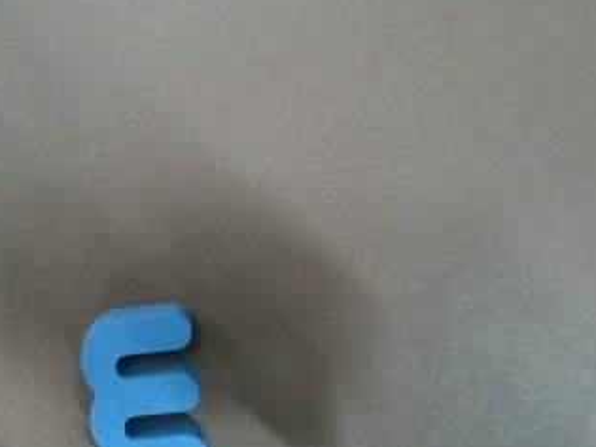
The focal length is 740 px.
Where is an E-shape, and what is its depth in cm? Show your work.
Position in the image: (144, 434)
Edges: (95, 397), (198, 386)
Span in pixels = √((198 − 95)² + (397 − 386)²) = 104 px
Real span ≈ 2.2 cm
Distance = focal length × real span / span in pixels = 740 × 2.2 / 104 = 15.7 cm
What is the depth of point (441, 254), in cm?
16.0
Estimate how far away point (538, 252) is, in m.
0.159
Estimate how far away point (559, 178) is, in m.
0.157
